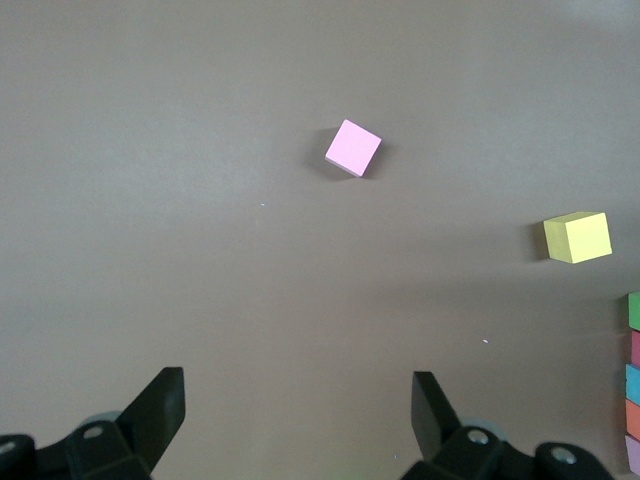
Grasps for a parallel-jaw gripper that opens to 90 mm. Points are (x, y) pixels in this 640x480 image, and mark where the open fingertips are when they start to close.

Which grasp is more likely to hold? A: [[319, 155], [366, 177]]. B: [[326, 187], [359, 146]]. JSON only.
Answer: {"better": "A", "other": "finger_hits_object"}

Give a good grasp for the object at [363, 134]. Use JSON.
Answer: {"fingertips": [[328, 137], [374, 163]]}

